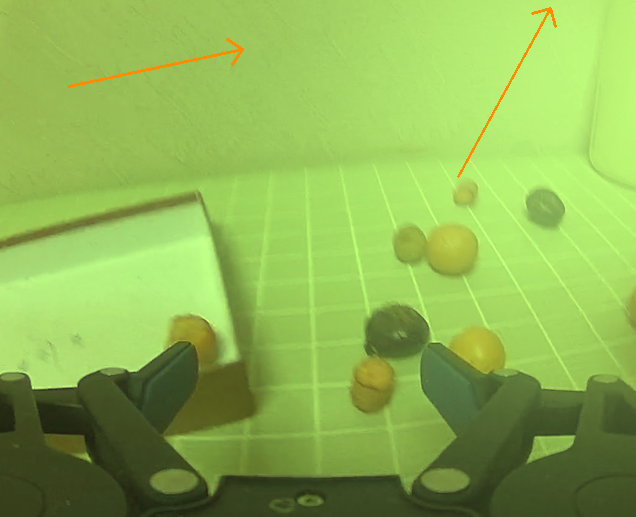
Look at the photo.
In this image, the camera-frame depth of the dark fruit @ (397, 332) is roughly 26 centimeters.
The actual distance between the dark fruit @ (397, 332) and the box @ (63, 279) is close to 28 centimeters.
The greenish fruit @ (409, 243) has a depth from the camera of 34 centimeters.
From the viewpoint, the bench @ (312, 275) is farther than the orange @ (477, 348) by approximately 12 centimeters.
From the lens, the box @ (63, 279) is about 36 centimeters away.
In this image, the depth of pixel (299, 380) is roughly 26 centimeters.
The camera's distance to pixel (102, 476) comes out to 6 centimeters.
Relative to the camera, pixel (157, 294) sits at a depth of 34 centimeters.
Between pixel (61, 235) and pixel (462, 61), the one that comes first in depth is pixel (61, 235).
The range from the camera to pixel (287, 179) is 49 centimeters.
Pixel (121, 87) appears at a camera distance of 48 centimeters.
